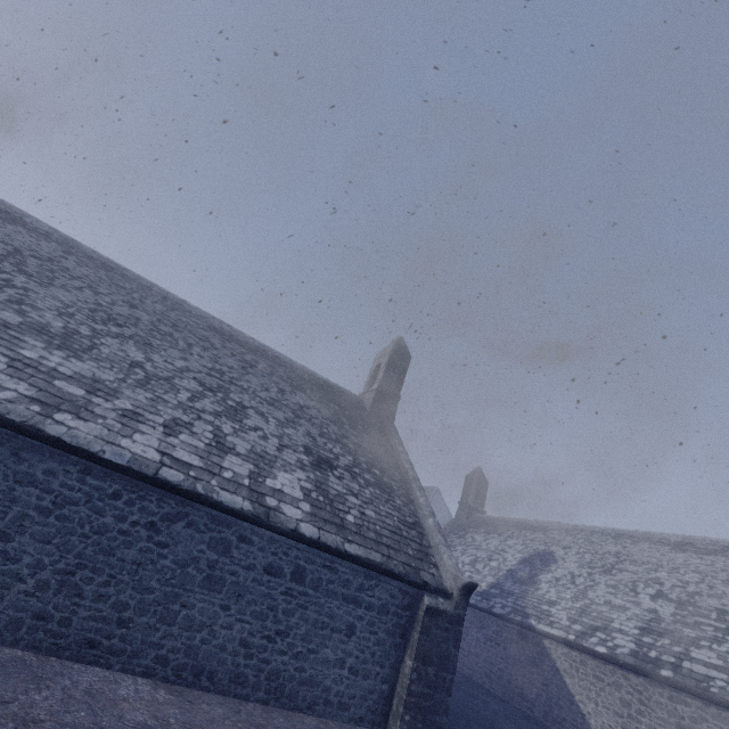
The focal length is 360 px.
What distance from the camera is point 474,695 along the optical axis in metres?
13.8

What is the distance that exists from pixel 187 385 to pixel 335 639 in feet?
22.9

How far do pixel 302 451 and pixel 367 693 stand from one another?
5499 mm

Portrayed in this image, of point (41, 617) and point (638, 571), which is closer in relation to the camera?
point (41, 617)

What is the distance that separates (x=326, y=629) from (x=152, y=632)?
329 cm

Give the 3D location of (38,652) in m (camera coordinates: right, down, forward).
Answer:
(-5.03, 4.43, 5.61)

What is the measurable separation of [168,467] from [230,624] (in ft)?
10.5

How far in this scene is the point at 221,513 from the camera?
734 cm

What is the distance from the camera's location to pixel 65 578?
19.6 ft

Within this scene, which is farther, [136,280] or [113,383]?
[136,280]

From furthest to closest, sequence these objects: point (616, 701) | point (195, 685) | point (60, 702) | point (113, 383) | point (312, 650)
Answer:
point (616, 701) → point (113, 383) → point (312, 650) → point (195, 685) → point (60, 702)

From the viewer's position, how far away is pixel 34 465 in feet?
20.3

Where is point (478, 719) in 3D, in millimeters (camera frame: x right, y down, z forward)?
(3465, 10738, 11031)

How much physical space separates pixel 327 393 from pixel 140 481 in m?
8.65

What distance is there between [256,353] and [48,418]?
8107mm

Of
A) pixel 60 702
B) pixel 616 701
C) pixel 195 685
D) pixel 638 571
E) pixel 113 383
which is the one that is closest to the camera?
pixel 60 702

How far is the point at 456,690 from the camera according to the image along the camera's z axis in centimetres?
1341

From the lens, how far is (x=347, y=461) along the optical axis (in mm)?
11375

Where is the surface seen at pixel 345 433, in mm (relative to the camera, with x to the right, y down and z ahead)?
(-666, 2442, 12914)

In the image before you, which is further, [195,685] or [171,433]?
[171,433]

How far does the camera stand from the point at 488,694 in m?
14.9

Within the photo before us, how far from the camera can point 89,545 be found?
20.5ft

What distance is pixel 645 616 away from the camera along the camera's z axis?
550 inches
